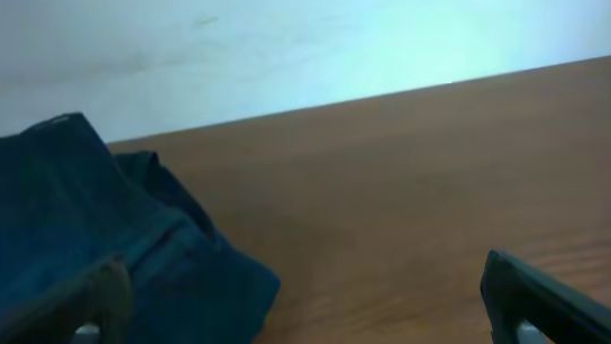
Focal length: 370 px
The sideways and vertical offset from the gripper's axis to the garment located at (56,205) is 17 centimetres to the left and 7 centimetres down.
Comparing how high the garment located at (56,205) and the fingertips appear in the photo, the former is higher.
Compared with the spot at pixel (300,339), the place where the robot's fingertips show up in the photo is higher.
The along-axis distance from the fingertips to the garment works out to 12 centimetres.
